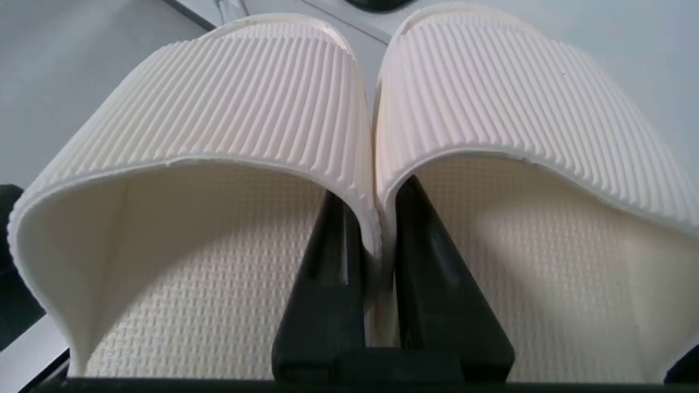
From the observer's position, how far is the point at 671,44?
0.306 meters

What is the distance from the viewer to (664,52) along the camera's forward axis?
30.4 cm

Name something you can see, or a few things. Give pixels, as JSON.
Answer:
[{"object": "white slippers", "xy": [273, 120]}]

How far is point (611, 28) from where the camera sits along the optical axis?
32.1 centimetres
